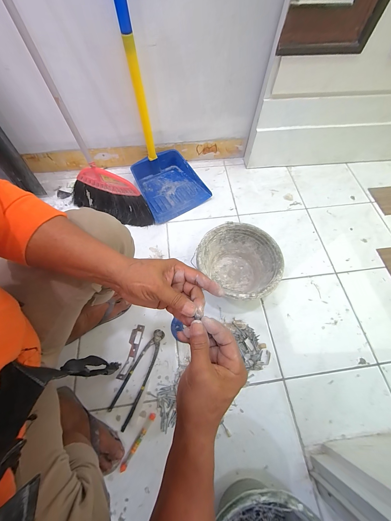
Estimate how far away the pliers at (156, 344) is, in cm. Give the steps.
Edge pixels: (161, 330), (122, 432)
True size across the view ≈ 32.3 cm
Apparent size = √((161 − 122)² + (432 − 330)²) = 109 px
Focal length ≈ 200 px
Depth = focal length × true size / apparent size = 200 × 32.3 / 109 = 59.3 cm
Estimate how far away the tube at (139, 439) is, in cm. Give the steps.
Edge pixels: (154, 412), (119, 472)
True size across the view ≈ 17.8 cm
Apparent size = √((154 − 119)² + (472 − 412)²) = 69 px
Depth = focal length × true size / apparent size = 200 × 17.8 / 69 = 51.6 cm
